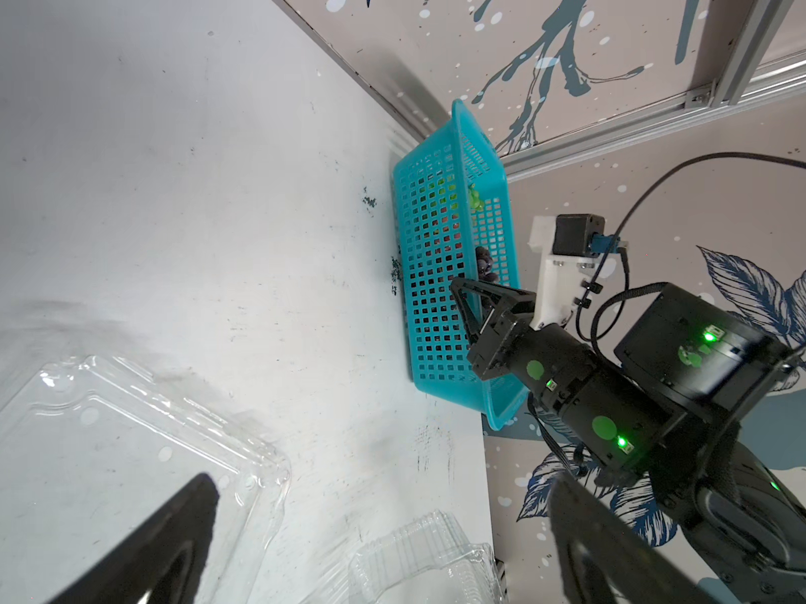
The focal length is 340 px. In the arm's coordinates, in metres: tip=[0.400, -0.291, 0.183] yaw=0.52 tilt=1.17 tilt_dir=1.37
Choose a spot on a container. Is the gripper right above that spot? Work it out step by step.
Container: pixel (84, 449)
Where the gripper would land: (118, 449)
Offset right in the picture ~ -0.014 m
Offset up in the picture ~ 0.001 m
Picture right, in the arm's axes = (cos(yaw), sin(yaw)) = (cos(0.52), sin(0.52)) = (0.868, 0.497)
Picture up, in the arm's axes = (-sin(yaw), cos(yaw)) = (-0.497, 0.868)
Move = offset right * picture right + offset up * picture up = -0.014 * (0.868, 0.497) + 0.001 * (-0.497, 0.868) = (-0.013, -0.006) m
Target = tip + move = (0.400, -0.291) + (-0.013, -0.006) = (0.387, -0.297) m
Distance to move = sqrt((-0.013)**2 + (-0.006)**2) = 0.014 m
Lined up (within 0.02 m)? 0.014 < 0.02, so yes
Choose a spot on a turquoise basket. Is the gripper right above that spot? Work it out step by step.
Turquoise basket: pixel (444, 229)
Where the gripper would land: (118, 449)
Offset right in the picture ~ 0.263 m
Offset up in the picture ~ 0.210 m
Picture right, in the arm's axes = (cos(yaw), sin(yaw)) = (cos(0.52), sin(0.52)) = (0.868, 0.497)
Picture up, in the arm's axes = (-sin(yaw), cos(yaw)) = (-0.497, 0.868)
Move = offset right * picture right + offset up * picture up = 0.263 * (0.868, 0.497) + 0.210 * (-0.497, 0.868) = (0.124, 0.313) m
Target = tip + move = (0.400, -0.291) + (0.124, 0.313) = (0.524, 0.022) m
Distance to move = sqrt(0.124**2 + 0.313**2) = 0.337 m
Lined up (within 0.02 m)? 0.337 >= 0.02, so no
